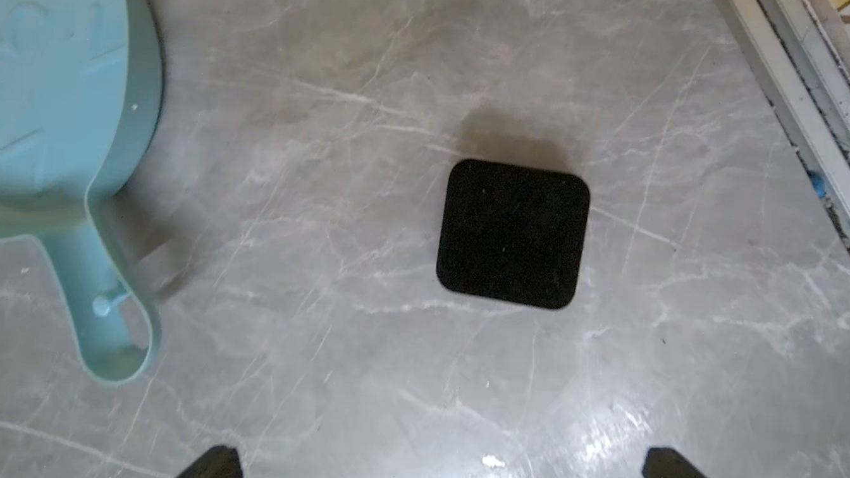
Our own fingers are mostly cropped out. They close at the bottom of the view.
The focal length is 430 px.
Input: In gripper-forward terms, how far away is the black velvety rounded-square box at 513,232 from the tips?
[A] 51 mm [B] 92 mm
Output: B
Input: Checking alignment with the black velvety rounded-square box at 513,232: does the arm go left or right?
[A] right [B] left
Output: A
